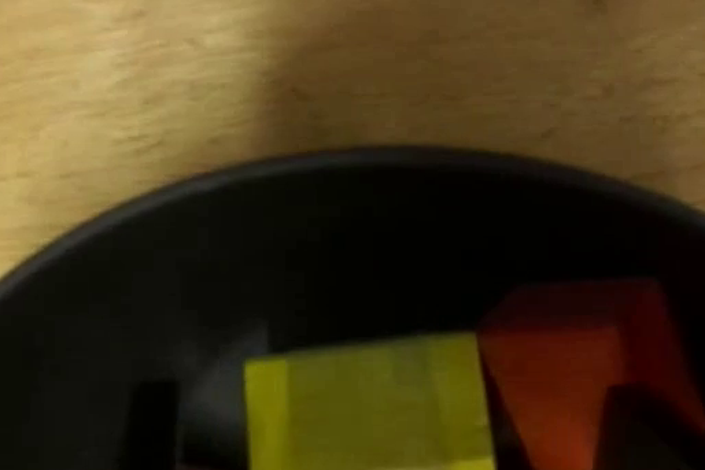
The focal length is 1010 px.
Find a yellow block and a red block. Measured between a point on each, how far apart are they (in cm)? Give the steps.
Yellow block: at (371, 443), depth ≈ 15.3 cm
Red block: at (561, 376), depth ≈ 15.7 cm
Difference across the image ≈ 3.2 cm
Depth difference = 15.7 - 15.3 = 0.4 cm
Distance = sqrt(difference across the image^2 + depth difference^2) = sqrt(3.2^2 + 0.4^2) = 3.2 cm
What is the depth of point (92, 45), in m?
0.189
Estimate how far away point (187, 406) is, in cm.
20.2
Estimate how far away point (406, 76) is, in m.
0.183
